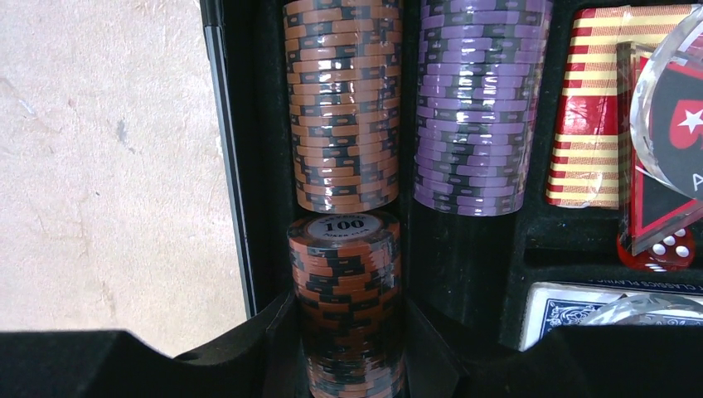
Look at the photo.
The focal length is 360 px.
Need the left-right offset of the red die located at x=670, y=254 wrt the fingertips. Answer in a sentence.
It's 11.7 cm to the right.
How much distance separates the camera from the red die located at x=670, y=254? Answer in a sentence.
Its depth is about 13.0 cm.
